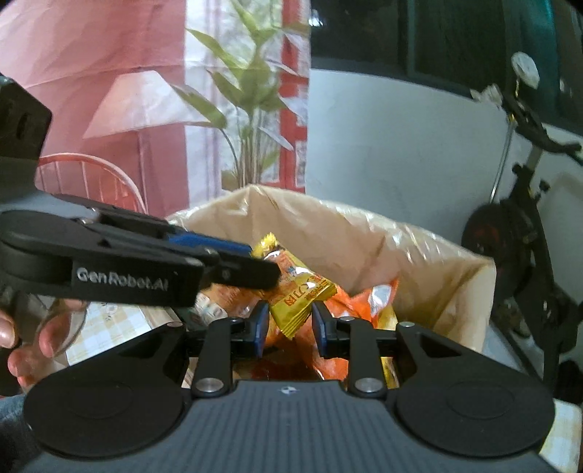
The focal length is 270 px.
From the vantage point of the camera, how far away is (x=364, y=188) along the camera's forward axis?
1.16 m

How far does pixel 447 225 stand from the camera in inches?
50.38

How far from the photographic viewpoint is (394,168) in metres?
1.13

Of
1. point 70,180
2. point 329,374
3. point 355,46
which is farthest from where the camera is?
point 355,46

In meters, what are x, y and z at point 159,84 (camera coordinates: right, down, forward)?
(-0.259, -0.313, 0.438)

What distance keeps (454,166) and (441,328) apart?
48.76 inches

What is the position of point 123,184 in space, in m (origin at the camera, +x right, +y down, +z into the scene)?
(-0.335, -0.114, 0.473)

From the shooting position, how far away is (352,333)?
0.09m

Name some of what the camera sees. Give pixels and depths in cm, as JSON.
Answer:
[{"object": "potted plant", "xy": [247, 95], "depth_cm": 59.3}, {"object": "box", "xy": [328, 233], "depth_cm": 29.6}]

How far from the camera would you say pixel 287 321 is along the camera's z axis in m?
0.14

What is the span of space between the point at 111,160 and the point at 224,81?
305mm

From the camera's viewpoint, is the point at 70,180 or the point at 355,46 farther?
the point at 355,46

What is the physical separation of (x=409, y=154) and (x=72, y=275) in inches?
49.94

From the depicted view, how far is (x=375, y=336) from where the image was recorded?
0.08 m

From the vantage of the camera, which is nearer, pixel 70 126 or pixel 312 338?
pixel 312 338

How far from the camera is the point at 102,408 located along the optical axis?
40 millimetres

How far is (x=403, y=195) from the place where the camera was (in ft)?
3.90

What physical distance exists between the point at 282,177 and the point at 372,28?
948 millimetres
